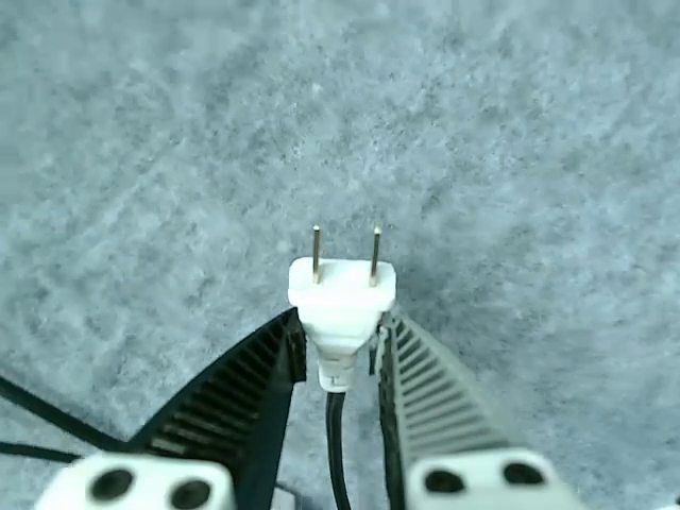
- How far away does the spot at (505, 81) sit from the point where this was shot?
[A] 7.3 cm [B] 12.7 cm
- [B] 12.7 cm
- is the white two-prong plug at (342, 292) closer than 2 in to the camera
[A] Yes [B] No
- [B] No
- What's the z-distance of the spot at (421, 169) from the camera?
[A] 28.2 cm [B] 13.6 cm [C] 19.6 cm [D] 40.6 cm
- [B] 13.6 cm
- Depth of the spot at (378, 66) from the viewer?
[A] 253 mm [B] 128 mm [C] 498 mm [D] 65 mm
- [B] 128 mm
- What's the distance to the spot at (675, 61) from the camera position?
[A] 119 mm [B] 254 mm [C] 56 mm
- [A] 119 mm
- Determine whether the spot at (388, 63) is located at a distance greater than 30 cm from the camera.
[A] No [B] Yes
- [A] No
